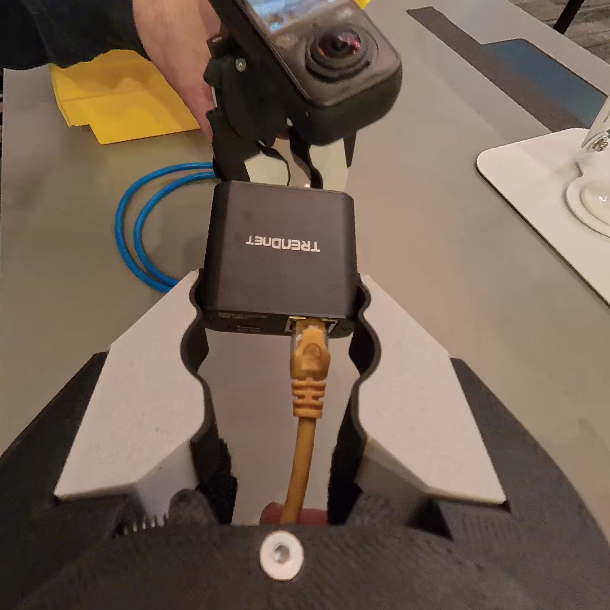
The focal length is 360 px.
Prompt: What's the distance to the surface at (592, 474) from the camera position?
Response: About 9.3 inches.

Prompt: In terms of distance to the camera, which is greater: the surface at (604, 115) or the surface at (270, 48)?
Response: The surface at (604, 115).

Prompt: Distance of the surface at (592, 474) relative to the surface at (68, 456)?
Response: About 11.5 inches.

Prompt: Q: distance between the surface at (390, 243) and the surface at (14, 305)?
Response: About 12.2 inches.

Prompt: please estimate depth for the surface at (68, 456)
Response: About 2.5 inches.

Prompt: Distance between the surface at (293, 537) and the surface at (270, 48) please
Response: About 6.3 inches.

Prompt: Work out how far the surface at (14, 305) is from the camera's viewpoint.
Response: About 10.2 inches.

